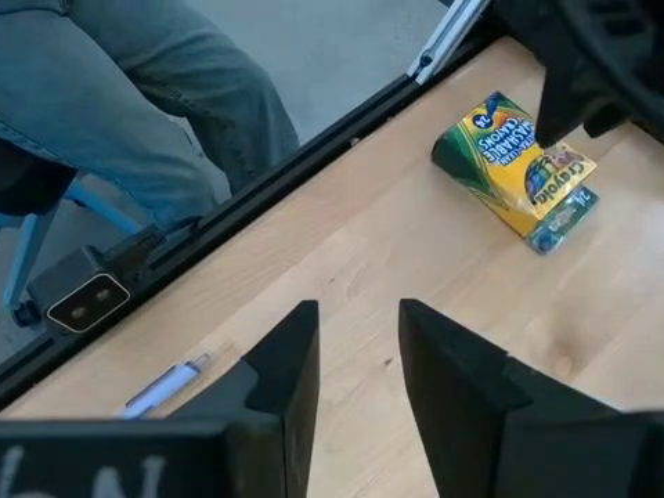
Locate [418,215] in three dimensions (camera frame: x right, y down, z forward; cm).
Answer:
(6.8, -2.7, 35.2)

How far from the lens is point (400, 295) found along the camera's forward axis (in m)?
0.33

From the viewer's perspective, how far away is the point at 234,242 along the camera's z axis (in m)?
0.35

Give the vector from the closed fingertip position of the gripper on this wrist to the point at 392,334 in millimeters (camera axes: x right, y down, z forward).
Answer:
(33, 41, 206)

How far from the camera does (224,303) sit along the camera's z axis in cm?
32.6

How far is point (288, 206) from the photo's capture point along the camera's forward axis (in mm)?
358

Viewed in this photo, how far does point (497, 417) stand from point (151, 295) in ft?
1.02

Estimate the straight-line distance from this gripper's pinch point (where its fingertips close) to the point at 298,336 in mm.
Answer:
31

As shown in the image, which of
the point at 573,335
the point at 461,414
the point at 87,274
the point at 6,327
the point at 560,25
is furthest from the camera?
the point at 6,327

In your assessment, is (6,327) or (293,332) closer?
(293,332)

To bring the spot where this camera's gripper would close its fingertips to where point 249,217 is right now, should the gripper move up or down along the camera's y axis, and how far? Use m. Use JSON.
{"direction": "up", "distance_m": 0.043}

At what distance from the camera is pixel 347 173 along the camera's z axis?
369 mm

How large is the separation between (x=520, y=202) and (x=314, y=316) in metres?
0.27

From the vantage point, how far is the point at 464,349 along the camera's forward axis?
0.08 m

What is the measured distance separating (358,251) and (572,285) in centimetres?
15.8

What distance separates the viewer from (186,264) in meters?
0.34

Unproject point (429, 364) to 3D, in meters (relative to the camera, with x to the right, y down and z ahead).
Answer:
(0.020, 0.023, 0.090)

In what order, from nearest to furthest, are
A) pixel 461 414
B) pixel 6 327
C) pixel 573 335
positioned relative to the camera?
1. pixel 461 414
2. pixel 573 335
3. pixel 6 327

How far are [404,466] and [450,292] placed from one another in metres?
0.12

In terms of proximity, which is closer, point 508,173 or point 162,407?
point 162,407

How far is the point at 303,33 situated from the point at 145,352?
4.195ft

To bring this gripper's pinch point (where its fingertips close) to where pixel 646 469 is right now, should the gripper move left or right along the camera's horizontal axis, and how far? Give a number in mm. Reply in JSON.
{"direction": "right", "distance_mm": 18}

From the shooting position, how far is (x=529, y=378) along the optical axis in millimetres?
68

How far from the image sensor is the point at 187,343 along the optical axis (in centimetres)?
31.4

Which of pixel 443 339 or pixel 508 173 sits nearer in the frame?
pixel 443 339

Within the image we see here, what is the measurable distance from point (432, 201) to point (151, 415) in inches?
10.14

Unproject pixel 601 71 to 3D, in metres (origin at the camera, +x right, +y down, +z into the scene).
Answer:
(0.096, -0.063, 0.159)
